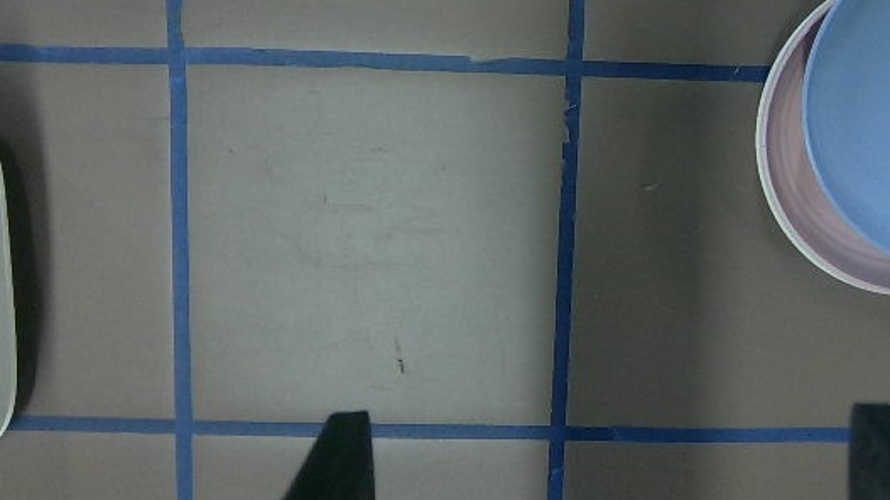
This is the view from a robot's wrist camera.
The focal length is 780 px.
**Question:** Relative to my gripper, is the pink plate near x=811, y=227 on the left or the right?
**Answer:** right

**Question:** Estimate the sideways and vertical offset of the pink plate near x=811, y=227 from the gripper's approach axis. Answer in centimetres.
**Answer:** right by 15.2, down by 3.1

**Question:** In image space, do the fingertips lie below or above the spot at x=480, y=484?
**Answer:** above

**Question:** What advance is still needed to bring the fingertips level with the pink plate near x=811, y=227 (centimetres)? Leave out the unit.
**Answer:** 32.9

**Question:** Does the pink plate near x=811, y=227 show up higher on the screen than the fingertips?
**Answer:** yes

